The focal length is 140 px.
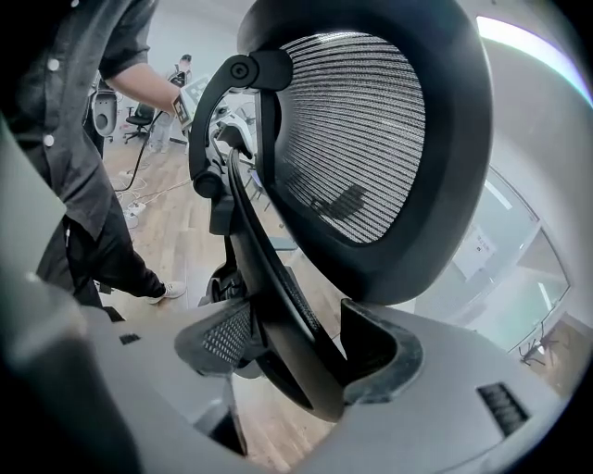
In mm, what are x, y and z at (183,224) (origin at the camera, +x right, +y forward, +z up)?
(-1022, 1056, 99)

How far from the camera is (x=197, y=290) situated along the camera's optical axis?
0.80 metres

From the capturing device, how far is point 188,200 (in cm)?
126.5

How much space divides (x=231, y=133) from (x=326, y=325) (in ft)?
5.14

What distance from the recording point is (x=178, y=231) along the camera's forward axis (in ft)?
3.21

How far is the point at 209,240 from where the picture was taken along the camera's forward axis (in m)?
1.13

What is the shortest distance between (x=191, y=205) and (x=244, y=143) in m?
1.38

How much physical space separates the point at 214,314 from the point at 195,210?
61.61 inches

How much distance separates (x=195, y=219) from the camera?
1173mm

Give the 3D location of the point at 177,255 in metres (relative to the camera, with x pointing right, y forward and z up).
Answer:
(-0.896, 0.852, -0.153)

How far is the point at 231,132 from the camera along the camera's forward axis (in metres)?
0.27

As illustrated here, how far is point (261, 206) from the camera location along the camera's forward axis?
203.2 cm

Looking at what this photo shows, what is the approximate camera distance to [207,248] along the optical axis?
1.05 m

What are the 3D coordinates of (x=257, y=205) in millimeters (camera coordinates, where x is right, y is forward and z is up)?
(-613, 2047, 462)

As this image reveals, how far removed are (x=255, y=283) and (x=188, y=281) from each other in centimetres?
103.6

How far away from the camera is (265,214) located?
1970mm

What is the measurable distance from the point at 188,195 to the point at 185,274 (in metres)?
0.98
